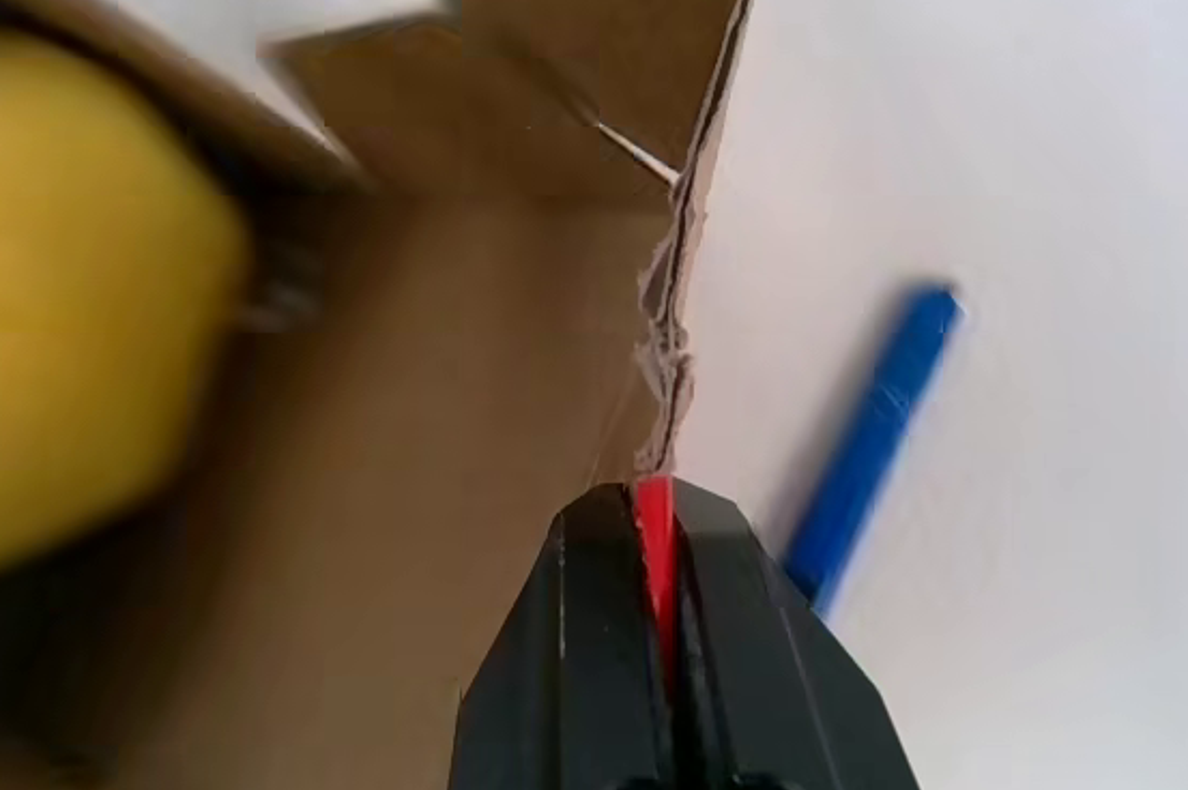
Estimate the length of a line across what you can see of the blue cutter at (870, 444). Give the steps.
True span: about 1.4 cm
Edge pixels: (843, 432), (894, 455)
Apparent span = sqrt((894 - 843)^2 + (455 - 432)^2) = 56 px
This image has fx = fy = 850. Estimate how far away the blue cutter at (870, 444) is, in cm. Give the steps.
Distance from the camera = focal length * true span / apparent span = 850 * 1.4 / 56 = 21.2 cm
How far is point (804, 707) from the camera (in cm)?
6.1
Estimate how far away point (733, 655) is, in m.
0.063
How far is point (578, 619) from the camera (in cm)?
6.6
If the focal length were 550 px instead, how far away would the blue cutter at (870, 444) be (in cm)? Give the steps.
Distance from the camera = focal length * true span / apparent span = 550 * 1.4 / 56 = 13.8 cm
